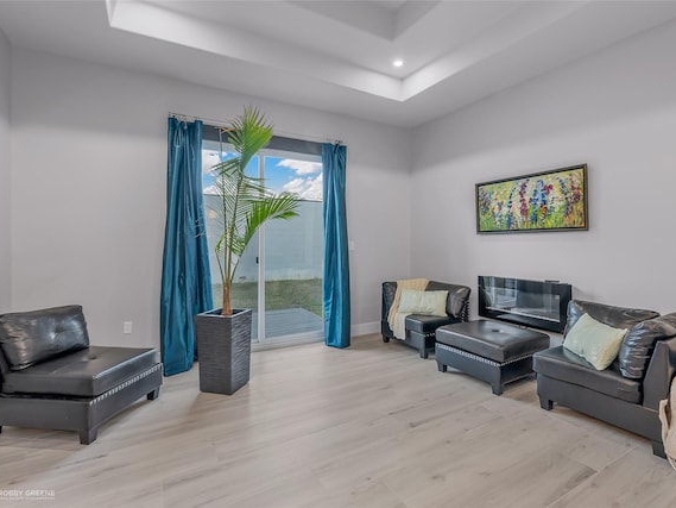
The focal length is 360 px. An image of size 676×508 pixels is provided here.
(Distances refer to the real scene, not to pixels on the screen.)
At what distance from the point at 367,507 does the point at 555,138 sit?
3640 mm

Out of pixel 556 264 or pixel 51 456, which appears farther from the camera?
pixel 556 264

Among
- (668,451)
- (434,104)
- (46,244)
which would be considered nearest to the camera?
(668,451)

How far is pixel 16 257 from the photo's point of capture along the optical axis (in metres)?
3.21

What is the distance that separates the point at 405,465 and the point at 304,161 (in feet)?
12.1

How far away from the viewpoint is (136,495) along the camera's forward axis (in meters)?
1.88

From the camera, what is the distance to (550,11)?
2782 mm

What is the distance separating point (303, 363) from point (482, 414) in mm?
1917

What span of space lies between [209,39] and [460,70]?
242 centimetres

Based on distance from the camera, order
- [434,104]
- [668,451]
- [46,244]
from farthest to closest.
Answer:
[434,104] > [46,244] > [668,451]

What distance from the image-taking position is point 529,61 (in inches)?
132

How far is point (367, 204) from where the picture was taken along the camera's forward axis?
16.5 feet

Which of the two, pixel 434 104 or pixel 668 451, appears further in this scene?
pixel 434 104

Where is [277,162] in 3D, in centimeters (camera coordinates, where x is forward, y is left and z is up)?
(452, 76, 116)

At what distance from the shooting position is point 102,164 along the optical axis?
3525 mm

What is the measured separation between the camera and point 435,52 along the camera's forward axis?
370 centimetres

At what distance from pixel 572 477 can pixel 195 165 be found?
401cm

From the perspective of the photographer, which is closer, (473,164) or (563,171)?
(563,171)

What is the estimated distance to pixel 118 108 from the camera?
3.57 meters

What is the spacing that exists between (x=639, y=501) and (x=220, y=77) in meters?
4.60

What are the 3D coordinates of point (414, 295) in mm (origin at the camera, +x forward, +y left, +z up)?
(4412, -957, -519)

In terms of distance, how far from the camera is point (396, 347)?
4385mm

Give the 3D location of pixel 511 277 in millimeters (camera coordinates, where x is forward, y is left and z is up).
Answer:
(3956, -1968, -268)
